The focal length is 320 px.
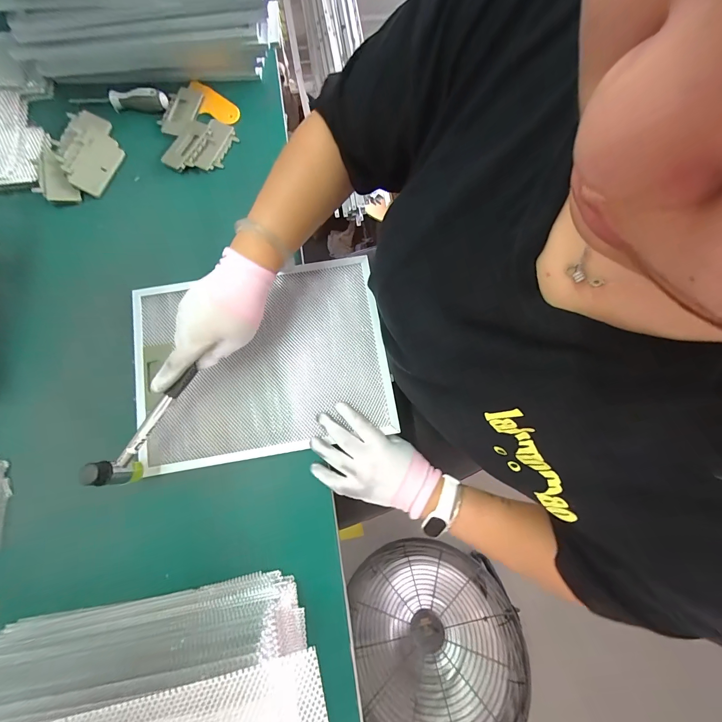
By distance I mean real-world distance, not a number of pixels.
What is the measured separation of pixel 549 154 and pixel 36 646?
64.7cm

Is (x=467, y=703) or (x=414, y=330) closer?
(x=414, y=330)

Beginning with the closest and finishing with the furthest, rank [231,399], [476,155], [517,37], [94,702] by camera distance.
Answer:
1. [517,37]
2. [476,155]
3. [94,702]
4. [231,399]

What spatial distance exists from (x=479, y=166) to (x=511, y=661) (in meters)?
1.02

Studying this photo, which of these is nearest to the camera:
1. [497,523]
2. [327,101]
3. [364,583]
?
[327,101]

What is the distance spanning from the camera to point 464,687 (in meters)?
0.72

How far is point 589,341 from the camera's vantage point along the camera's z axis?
209 mm

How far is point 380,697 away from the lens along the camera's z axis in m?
0.70

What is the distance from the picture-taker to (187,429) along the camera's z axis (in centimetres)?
41.8

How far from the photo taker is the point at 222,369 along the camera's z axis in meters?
0.42

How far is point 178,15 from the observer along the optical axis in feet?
1.38

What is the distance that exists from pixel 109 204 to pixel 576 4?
59.4cm

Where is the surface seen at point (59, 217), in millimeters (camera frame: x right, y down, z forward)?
(-451, -214, 467)

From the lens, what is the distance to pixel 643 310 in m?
0.19

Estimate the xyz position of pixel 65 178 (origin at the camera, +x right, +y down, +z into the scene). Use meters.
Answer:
(-0.442, -0.273, 0.467)

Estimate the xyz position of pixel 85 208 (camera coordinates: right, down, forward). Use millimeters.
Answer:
(-419, -233, 477)

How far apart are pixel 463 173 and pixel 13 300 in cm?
63.4

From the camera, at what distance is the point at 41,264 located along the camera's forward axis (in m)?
0.47

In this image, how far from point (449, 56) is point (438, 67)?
0.034 ft

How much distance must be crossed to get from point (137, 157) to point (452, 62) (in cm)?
51.0

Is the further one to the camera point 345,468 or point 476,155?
point 345,468

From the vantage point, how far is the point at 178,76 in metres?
0.52

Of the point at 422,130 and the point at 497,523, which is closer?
the point at 422,130
